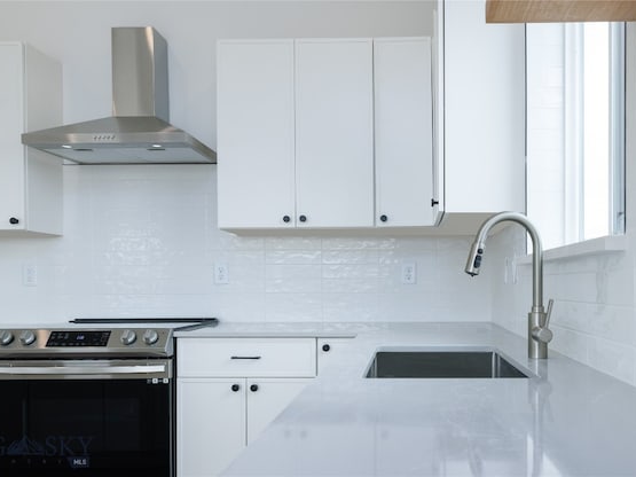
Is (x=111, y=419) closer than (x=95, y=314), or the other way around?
(x=111, y=419)

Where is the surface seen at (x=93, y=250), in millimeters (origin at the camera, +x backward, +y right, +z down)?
(-3550, -1193, 64)

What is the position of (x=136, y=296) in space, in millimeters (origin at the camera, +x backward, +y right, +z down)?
(-3528, -956, 305)

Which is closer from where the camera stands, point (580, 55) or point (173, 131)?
point (580, 55)

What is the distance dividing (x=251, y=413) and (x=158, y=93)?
1.65 meters

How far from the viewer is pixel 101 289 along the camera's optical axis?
11.6 ft

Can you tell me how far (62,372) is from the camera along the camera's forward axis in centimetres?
286

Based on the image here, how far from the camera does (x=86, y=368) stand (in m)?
2.86

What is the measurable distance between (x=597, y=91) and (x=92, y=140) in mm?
2099

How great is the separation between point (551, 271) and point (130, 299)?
2.31 meters

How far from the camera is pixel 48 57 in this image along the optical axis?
3.45 m

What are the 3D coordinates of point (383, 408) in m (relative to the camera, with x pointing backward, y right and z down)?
(-1.13, 0.11, 0.29)

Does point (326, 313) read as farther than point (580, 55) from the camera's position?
Yes

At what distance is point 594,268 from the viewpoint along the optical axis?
1.56 metres

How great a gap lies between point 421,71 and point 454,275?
41.9 inches

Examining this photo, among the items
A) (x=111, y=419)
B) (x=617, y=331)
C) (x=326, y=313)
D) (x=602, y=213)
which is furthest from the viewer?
(x=326, y=313)

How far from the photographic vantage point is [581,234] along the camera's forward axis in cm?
216

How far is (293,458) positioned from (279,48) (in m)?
2.57

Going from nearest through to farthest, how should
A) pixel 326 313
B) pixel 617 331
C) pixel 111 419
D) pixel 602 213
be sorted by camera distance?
pixel 617 331, pixel 602 213, pixel 111 419, pixel 326 313

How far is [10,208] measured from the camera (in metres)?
3.19

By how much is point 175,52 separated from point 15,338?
1.67 m

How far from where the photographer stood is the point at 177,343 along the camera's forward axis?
296 cm

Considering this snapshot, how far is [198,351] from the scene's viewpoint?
9.69ft
